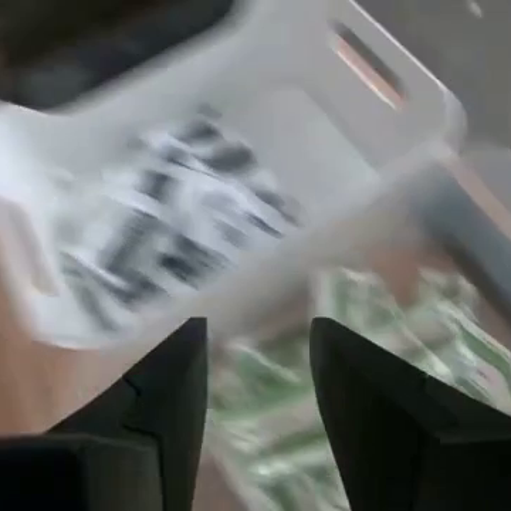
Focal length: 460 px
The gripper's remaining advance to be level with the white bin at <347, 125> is 0.183 meters.
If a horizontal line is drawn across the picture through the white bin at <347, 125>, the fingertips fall below it.
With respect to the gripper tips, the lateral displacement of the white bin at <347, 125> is 0.063 meters to the right.
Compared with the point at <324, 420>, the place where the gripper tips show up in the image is higher.
